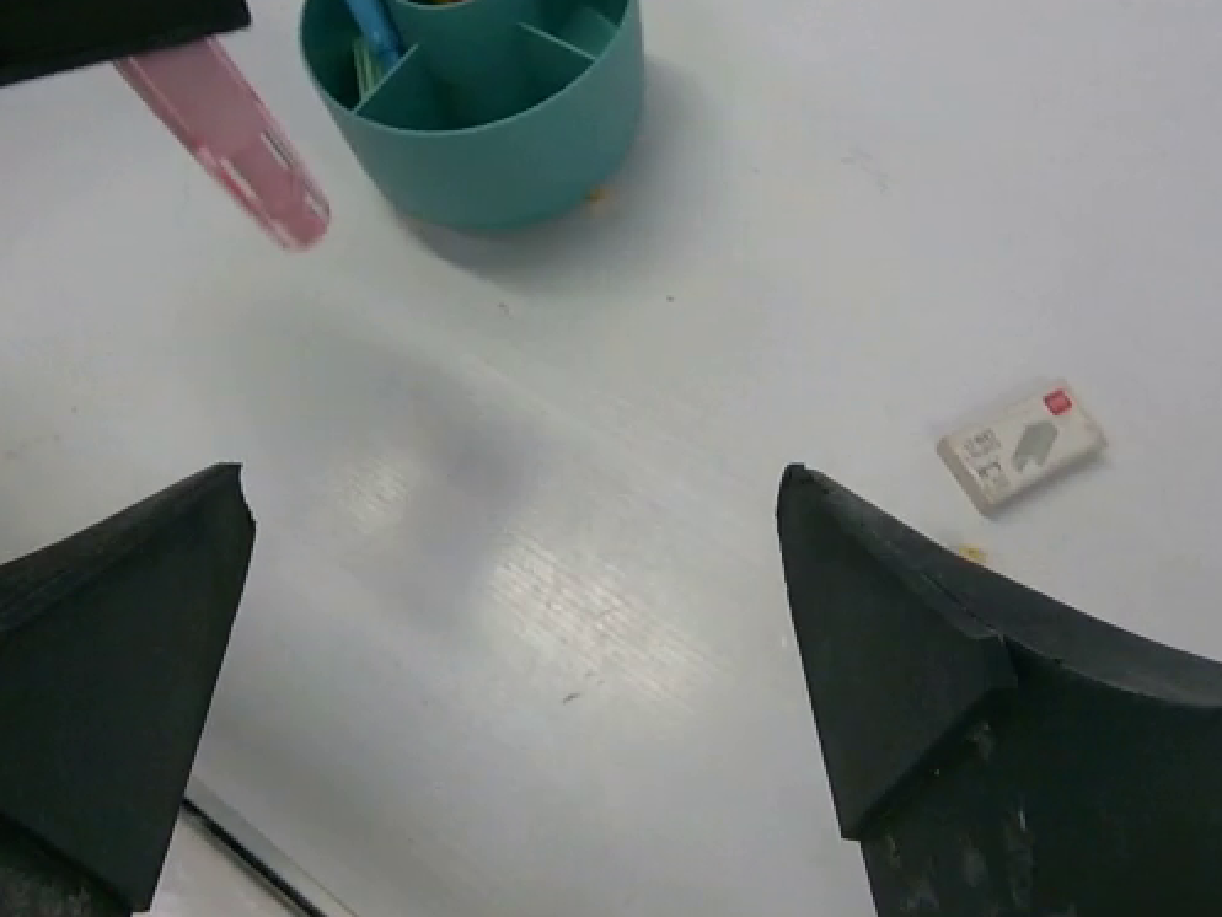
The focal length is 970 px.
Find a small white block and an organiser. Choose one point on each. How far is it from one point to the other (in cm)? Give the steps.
Small white block: pixel (1043, 436), depth ≈ 36.9 cm
Organiser: pixel (502, 156), depth ≈ 39.5 cm
Difference in the image plane ≈ 23.8 cm
Depth difference = 39.5 − 36.9 = 2.6 cm
Straight-line distance = √(difference in the image plane² + depth difference²) = √(23.8² + 2.6²) = 23.9 cm
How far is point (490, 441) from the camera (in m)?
0.424
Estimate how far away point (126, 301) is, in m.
0.492
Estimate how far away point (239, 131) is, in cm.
27.3
